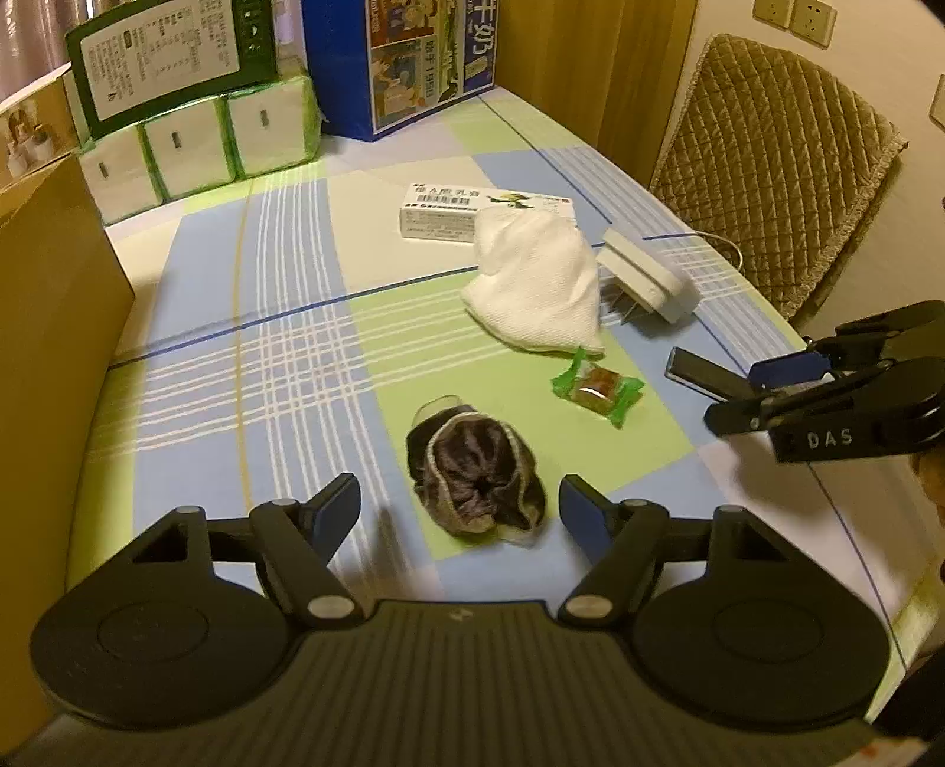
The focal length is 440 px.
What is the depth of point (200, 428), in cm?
21.1
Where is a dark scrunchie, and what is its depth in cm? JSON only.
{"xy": [476, 478], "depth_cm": 15.5}
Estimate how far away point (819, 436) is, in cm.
12.5
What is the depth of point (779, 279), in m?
0.60
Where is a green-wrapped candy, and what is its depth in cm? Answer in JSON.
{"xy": [597, 387], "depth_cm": 22.2}
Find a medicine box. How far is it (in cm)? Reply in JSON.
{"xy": [449, 213], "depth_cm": 29.7}
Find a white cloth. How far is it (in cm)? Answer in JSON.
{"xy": [535, 284], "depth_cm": 24.2}
